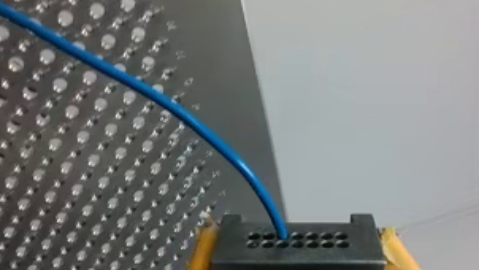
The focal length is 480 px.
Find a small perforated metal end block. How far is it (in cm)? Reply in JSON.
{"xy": [327, 261], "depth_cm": 10.9}
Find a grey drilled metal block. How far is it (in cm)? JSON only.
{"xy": [89, 183], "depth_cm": 36.6}
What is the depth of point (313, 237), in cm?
12.0
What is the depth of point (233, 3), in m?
0.324
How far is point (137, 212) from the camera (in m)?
0.389
